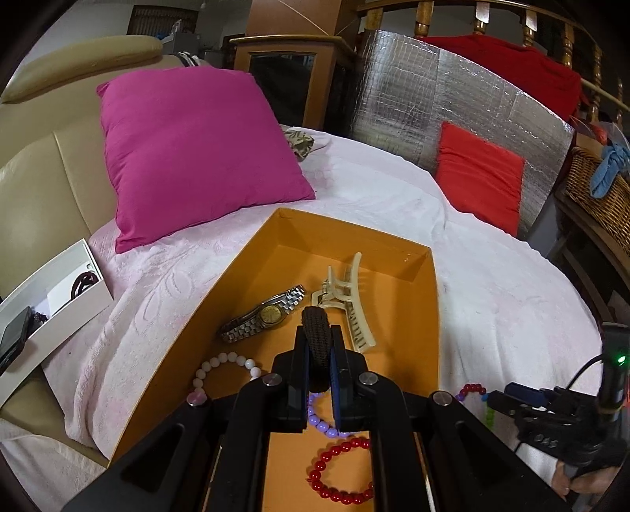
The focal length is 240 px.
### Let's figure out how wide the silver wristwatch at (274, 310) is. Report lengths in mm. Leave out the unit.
27

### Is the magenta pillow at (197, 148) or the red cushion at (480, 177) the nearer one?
magenta pillow

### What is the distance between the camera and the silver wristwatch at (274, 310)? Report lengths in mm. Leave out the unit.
242

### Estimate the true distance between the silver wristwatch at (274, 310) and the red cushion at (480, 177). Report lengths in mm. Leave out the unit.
888

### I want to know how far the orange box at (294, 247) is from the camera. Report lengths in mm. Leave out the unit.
333

